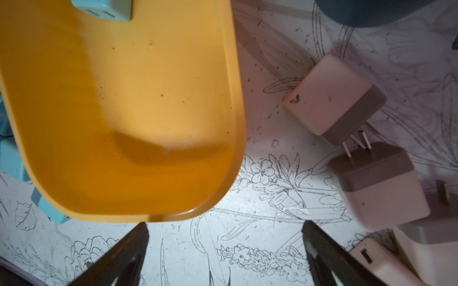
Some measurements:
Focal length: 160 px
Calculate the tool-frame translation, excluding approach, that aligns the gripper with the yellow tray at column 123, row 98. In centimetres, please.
Move 10.6 cm to the left and 5.0 cm up.

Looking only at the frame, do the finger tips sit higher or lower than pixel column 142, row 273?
In the frame, the finger tips appear higher than pixel column 142, row 273.

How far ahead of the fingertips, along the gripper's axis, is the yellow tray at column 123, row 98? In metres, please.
Estimated 0.102 m.

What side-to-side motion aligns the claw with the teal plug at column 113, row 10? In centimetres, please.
Just about 9.4 cm to the left.

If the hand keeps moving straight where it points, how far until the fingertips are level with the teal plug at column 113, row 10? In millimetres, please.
I'd say 101 mm.

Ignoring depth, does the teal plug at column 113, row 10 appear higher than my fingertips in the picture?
Yes.

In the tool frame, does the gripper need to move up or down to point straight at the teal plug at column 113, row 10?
For pointing at the teal plug at column 113, row 10, the required vertical shift in the end effector's frame is up.

